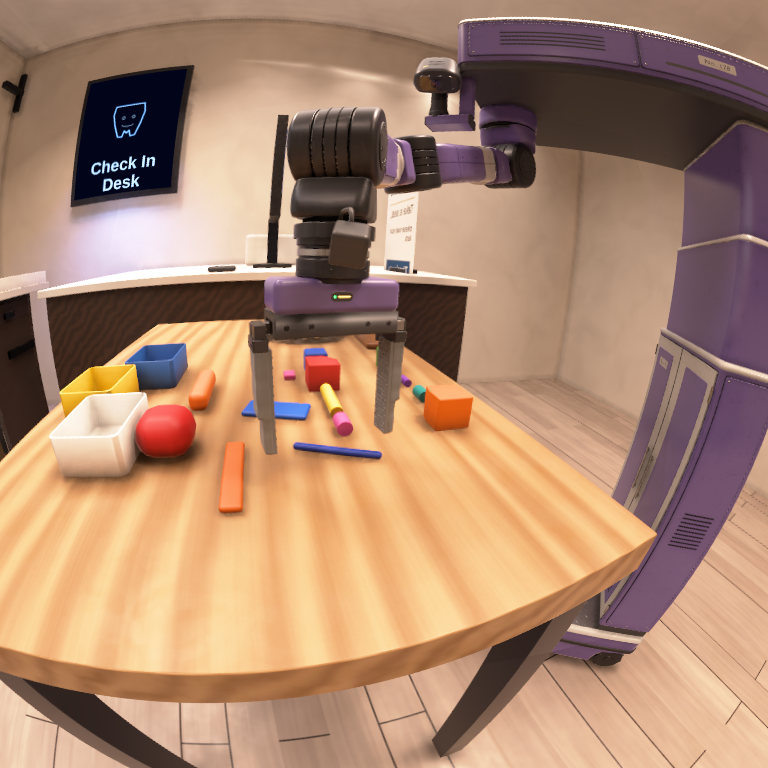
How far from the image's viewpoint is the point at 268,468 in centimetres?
35.4

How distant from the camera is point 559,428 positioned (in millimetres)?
2423

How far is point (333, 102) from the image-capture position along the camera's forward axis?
207.6 cm

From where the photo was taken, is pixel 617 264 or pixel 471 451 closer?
pixel 471 451

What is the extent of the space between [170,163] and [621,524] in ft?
9.050

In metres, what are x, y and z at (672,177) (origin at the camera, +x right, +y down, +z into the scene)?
(2.313, -1.656, 1.931)

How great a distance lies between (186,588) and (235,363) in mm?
534

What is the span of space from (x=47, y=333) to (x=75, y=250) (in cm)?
68.5

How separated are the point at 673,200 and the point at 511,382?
2.265 m

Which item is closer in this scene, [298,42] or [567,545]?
[567,545]

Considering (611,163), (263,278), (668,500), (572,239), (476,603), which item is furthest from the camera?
(572,239)

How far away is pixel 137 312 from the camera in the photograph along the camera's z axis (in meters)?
1.106

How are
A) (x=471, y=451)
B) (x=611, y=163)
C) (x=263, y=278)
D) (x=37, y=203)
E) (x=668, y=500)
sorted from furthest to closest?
(x=611, y=163)
(x=37, y=203)
(x=263, y=278)
(x=668, y=500)
(x=471, y=451)

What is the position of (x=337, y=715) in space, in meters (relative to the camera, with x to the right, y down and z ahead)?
(-0.121, 0.859, 0.662)

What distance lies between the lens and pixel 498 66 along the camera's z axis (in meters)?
0.498

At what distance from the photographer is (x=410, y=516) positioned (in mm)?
301

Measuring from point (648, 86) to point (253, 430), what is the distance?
900 mm

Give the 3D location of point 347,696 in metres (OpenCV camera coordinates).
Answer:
(-0.098, 0.840, 0.722)

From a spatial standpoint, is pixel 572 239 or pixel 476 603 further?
pixel 572 239

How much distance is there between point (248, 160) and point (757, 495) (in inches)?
165.91

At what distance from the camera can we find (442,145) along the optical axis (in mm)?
549

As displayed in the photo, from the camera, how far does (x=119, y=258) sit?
199.3cm

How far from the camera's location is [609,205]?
2632 mm
